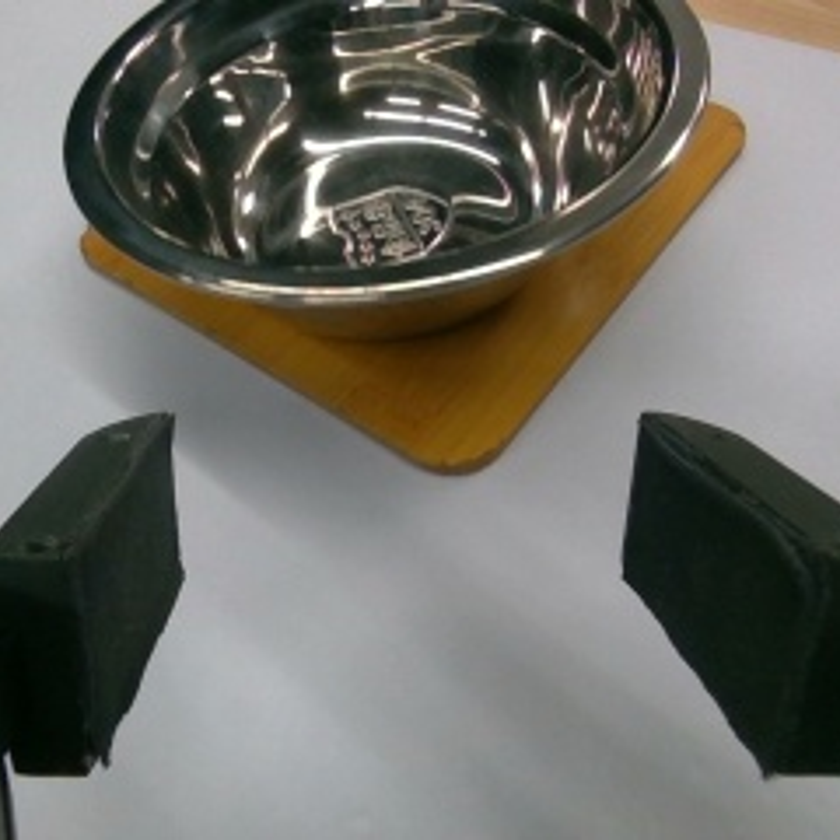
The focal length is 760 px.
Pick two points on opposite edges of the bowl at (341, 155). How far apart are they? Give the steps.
Physical size: about 11.9 cm
Opposite edges: (68, 169), (666, 169)
Size in pixels = 666 - 68 = 598 px
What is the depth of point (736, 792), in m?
0.125
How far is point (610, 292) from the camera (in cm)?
18.3
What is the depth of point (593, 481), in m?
0.160
